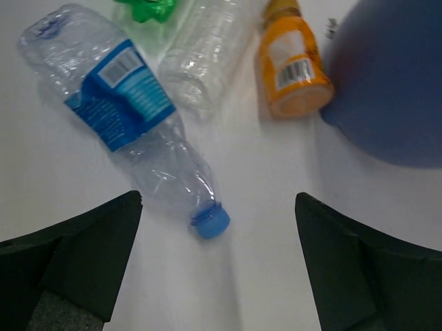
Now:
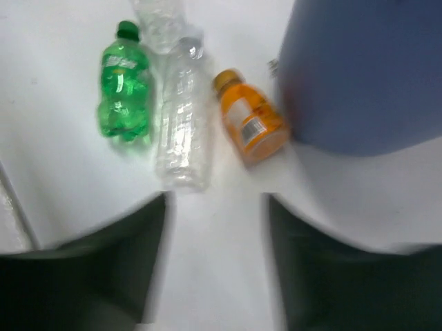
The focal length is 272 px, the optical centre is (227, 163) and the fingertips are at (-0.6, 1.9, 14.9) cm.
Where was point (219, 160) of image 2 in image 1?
[235, 97]
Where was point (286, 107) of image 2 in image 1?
[331, 74]
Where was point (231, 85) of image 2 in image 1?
[290, 14]
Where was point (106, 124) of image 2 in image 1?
out of view
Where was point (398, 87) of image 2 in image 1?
out of view
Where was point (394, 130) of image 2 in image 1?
out of view
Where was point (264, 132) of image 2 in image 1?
[312, 80]
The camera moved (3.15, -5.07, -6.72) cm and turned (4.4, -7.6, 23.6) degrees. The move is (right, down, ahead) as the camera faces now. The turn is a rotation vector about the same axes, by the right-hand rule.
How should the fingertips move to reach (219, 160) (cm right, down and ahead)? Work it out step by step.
Match in image 1: (235, 97)
Lens distortion: small
Corrected for the turn = (235, 97) rotated by (-4.4, 7.6, -23.6) degrees = (247, 113)
Shift in y = 113 − 160 = -47 px
Pixels from centre = 113 − 163 = -50 px
Depth = (focal length × move down − pixels from centre × move ahead) / shift = (272 × (-5.07) − (-50) × (-6.72)) / (-47) = (-1379.04 − 336) / (-47) = -1715.04 / (-47) = 36.5 cm
Right of the camera = (x − centre x) × depth / focal length = (219 − 227) × 36.5 / 272 = -1.1 cm
Down from the camera = (y − centre y) × depth / focal length = (160 − 163) × 36.5 / 272 = -0.4 cm
Offset = (right, down, depth) − fingertips = (-1.1, -0.4, 36.5) − (-0.6, 1.9, 14.9) = (-0.5, -2.3, 21.6) cm
Between the fingers? no
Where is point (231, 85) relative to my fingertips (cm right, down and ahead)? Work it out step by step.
Match in image 1: (290, 14)
Lens distortion: small
Corrected for the turn = (290, 14) rotated by (-4.4, 7.6, -23.6) degrees = (264, 17)
Shift in y = 17 − 85 = -68 px
Pixels from centre = 17 − 163 = -146 px
Depth = (focal length × move down − pixels from centre × move ahead) / shift = (272 × (-5.07) − (-146) × (-6.72)) / (-68) = (-1379.04 − 981.12) / (-68) = -2360.16 / (-68) = 34.7 cm
Right of the camera = (x − centre x) × depth / focal length = (231 − 227) × 34.7 / 272 = 0.5 cm
Down from the camera = (y − centre y) × depth / focal length = (85 − 163) × 34.7 / 272 = -10.0 cm
Offset = (right, down, depth) − fingertips = (0.5, -10.0, 34.7) − (-0.6, 1.9, 14.9) = (1.1, -11.9, 19.8) cm
Between the fingers? no
